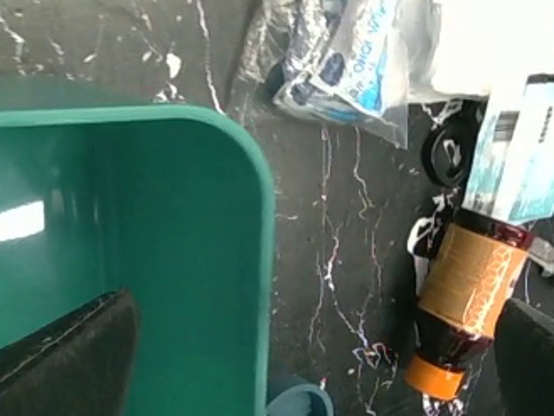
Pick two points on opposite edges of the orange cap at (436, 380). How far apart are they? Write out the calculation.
True size ≈ 2.7 cm
Opposite edges: (408, 369), (457, 389)
Size in the image = √((457 − 408)² + (389 − 369)²) = 53 px
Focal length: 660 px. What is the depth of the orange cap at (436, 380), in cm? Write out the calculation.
Depth = focal length × true size ÷ size in the image = 660 × 2.7 ÷ 53 = 33.6 cm
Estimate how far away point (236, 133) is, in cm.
14.1
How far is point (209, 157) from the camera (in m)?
0.16
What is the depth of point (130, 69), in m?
0.25
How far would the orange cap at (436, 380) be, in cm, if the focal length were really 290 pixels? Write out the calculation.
Depth = focal length × true size ÷ size in the image = 290 × 2.7 ÷ 53 = 14.8 cm
